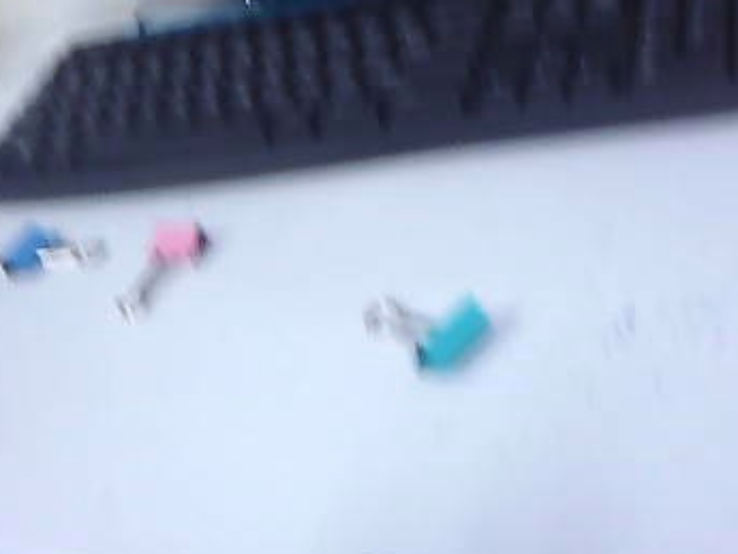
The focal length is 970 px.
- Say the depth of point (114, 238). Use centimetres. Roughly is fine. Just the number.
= 46
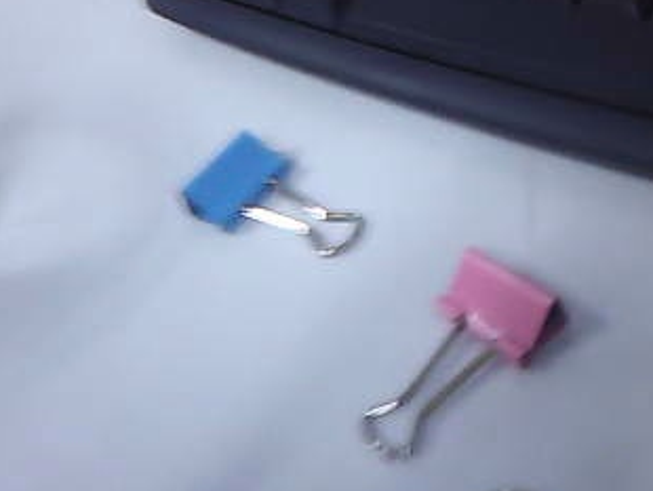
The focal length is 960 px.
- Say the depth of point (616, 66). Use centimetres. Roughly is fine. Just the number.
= 22
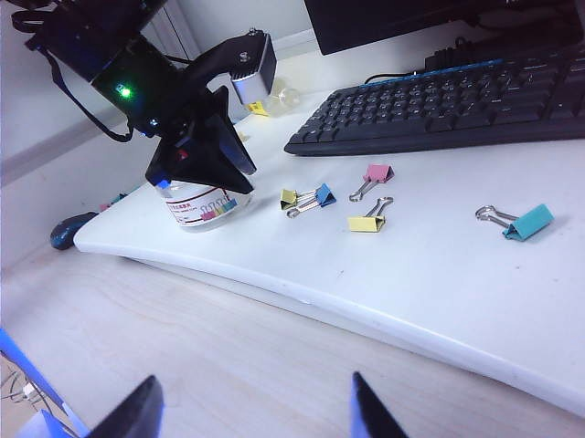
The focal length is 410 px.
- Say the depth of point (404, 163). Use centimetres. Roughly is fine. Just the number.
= 40
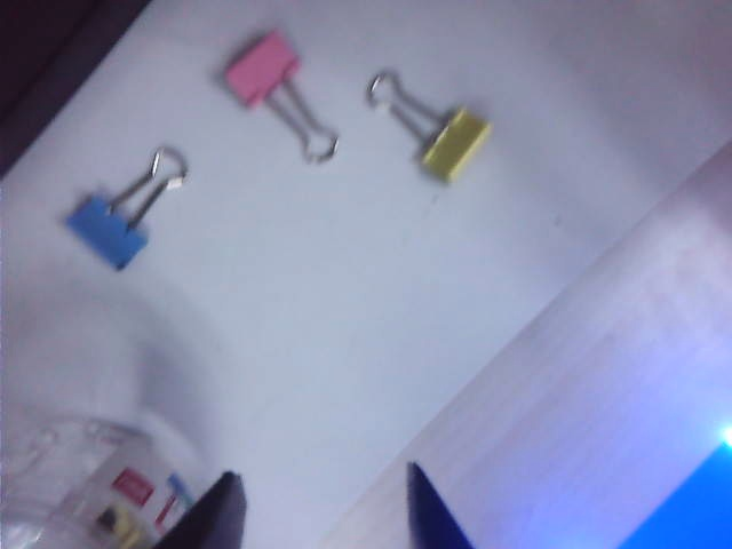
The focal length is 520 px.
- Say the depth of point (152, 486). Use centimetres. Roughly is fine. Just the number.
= 20
